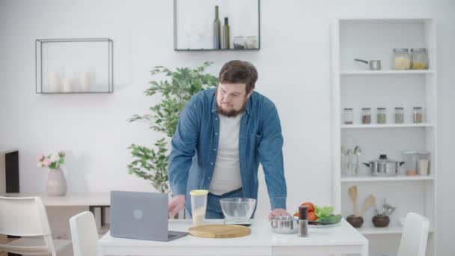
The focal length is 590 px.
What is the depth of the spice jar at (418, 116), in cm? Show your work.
Edge pixels: (418, 106), (418, 123)
True size: about 12.5 cm
Apparent size = 123 - 106 = 17 px
Distance = focal length * true size / apparent size = 590 * 12.5 / 17 = 433.8 cm
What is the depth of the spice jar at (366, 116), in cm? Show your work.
Edge pixels: (366, 107), (366, 124)
True size: about 12.5 cm
Apparent size = 124 - 107 = 17 px
Distance = focal length * true size / apparent size = 590 * 12.5 / 17 = 433.8 cm
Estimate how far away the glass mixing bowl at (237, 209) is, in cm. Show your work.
Edge pixels: (220, 204), (255, 204)
True size: about 16.5 cm
Apparent size = 255 - 220 = 35 px
Distance = focal length * true size / apparent size = 590 * 16.5 / 35 = 278.1 cm
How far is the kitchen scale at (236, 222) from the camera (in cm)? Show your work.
Edge pixels: (224, 222), (252, 223)
True size: about 13.0 cm
Apparent size = sqrt((252 - 224)^2 + (223 - 222)^2) = 28 px
Distance = focal length * true size / apparent size = 590 * 13.0 / 28 = 273.9 cm
